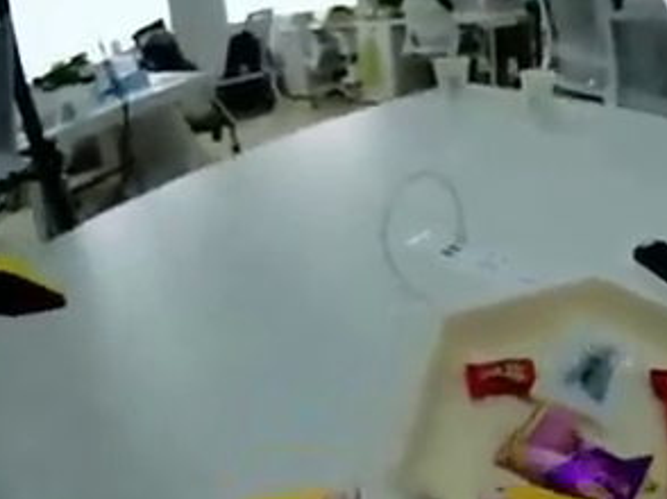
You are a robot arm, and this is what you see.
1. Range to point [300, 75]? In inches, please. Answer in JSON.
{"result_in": 180.3}
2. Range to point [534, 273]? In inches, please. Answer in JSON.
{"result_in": 14.6}
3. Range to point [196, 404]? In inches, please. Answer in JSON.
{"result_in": 12.3}
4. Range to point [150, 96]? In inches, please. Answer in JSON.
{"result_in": 78.8}
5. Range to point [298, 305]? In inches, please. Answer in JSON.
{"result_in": 15.4}
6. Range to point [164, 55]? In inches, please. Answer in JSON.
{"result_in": 161.9}
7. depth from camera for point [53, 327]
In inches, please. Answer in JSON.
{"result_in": 16.9}
